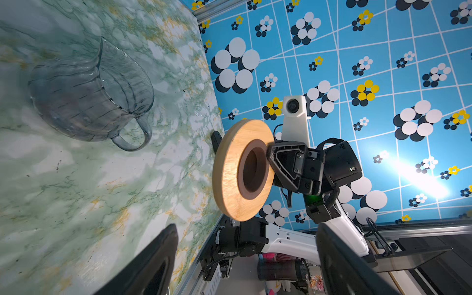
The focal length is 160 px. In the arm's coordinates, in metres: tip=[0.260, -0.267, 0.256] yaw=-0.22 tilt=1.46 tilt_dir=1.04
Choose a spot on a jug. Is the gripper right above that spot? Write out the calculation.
Jug: pixel (89, 95)
Spot straight below the gripper: left of the picture
Offset right in the picture ≈ -0.061 m, ignoring height (the point only appears right of the landing spot because of the viewpoint)
Offset up in the picture ≈ 0.130 m
Picture right, in the arm's axes = (cos(yaw), sin(yaw)) = (cos(-0.22), sin(-0.22)) = (0.976, -0.218)
Picture up, in the arm's axes = (-sin(yaw), cos(yaw)) = (0.218, 0.976)
Move = offset right × picture right + offset up × picture up = -0.061 × (0.976, -0.218) + 0.130 × (0.218, 0.976) = (-0.031, 0.140) m
New position = tip + move = (0.260, -0.267) + (-0.031, 0.140) = (0.229, -0.127) m
Length of the move = √((-0.031)² + 0.140²) = 0.143 m
Lined up (within 0.02 m)? 0.143 ≥ 0.02, so no
